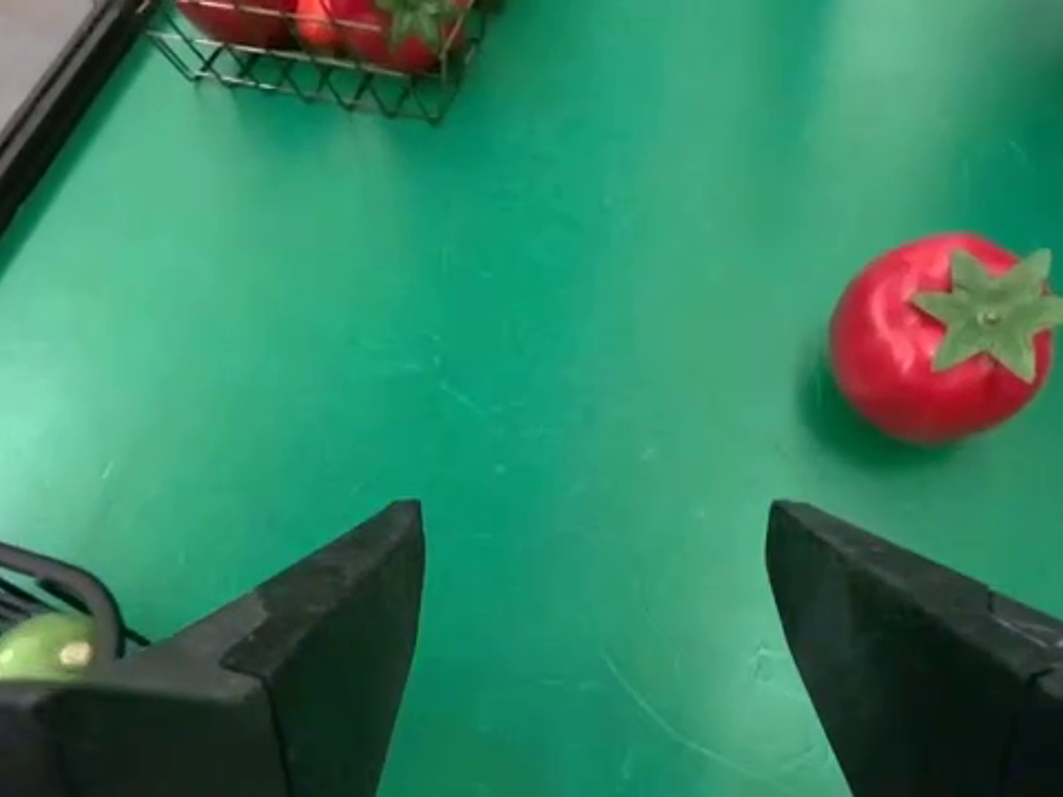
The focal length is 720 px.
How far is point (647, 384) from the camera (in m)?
0.293
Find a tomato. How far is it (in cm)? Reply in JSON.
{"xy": [948, 313], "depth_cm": 22.2}
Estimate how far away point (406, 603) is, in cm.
9.5
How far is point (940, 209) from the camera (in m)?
0.309
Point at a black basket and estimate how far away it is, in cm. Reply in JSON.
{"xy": [249, 52], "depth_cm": 40.8}
